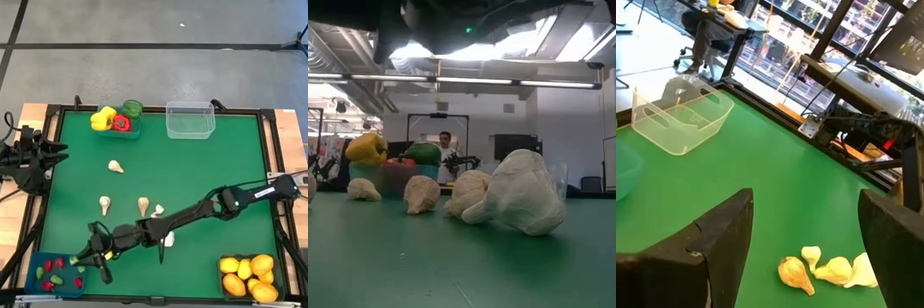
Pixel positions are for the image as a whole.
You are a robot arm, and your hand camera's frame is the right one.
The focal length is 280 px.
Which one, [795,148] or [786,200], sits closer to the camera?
[786,200]

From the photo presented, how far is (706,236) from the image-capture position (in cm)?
6.8

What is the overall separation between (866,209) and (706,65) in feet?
10.760

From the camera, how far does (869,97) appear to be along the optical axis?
1.140 meters

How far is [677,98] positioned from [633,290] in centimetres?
71.2

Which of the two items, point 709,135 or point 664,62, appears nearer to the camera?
point 709,135

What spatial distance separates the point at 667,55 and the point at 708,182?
2939 millimetres

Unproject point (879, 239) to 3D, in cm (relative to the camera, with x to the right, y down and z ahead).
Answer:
(3.4, 2.7, 8.5)

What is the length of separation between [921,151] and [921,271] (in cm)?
43.9

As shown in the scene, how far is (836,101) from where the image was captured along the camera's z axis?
1197 millimetres

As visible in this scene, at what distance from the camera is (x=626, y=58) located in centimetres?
258.2

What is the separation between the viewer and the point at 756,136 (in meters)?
0.745

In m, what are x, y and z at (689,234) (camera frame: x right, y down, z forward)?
(-0.020, 0.020, 0.070)

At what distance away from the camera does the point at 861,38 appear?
3.248 metres

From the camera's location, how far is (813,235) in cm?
54.5

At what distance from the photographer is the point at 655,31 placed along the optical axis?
3.382m

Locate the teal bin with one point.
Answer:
(627, 171)

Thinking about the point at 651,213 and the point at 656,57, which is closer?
the point at 651,213
